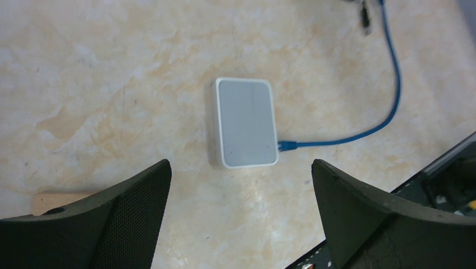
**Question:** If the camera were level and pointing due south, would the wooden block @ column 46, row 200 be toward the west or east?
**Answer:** East.

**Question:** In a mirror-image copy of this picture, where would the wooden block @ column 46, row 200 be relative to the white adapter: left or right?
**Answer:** Right.

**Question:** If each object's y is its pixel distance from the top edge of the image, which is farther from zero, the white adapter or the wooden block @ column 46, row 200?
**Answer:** The wooden block.

